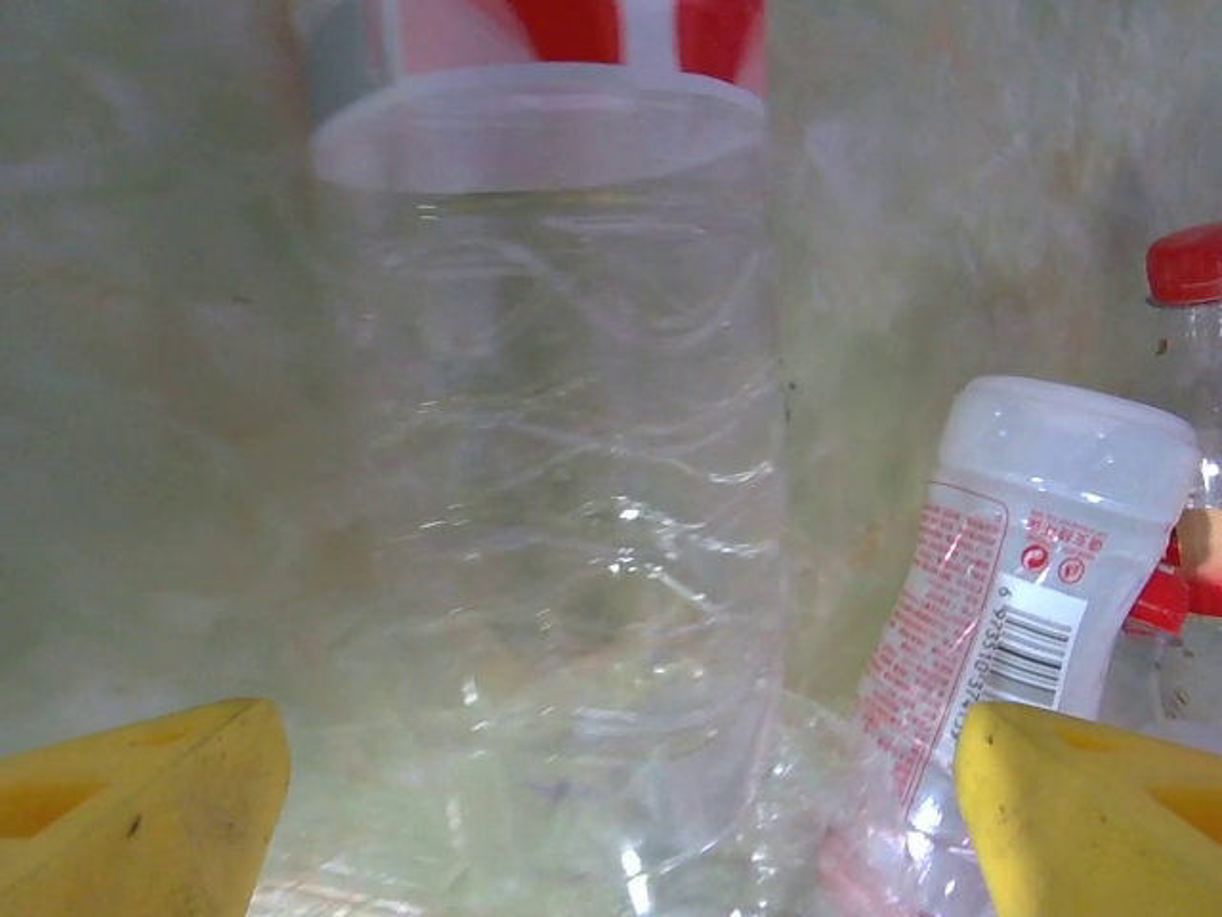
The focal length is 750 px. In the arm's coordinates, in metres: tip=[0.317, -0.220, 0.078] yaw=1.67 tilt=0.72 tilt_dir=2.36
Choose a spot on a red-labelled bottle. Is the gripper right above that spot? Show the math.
Red-labelled bottle: at (1003, 593)
Going straight down, the gripper lands at: (441, 587)
Gap right in the image ≈ 0.116 m
Gap up in the image ≈ -0.006 m
Image right, in the arm's axes = (cos(yaw), sin(yaw)) = (cos(1.67), sin(1.67)) = (-0.099, 0.995)
Image up, in the arm's axes = (-sin(yaw), cos(yaw)) = (-0.995, -0.099)
Move = gap right × image right + gap up × image up = 0.116 × (-0.099, 0.995) + (-0.006) × (-0.995, -0.099) = (-0.006, 0.116) m
Goal = tip + move = (0.317, -0.220) + (-0.006, 0.116) = (0.311, -0.104) m
Distance to move = √((-0.006)² + 0.116²) = 0.116 m
Lined up (within 0.02 m)? 0.116 ≥ 0.02, so no
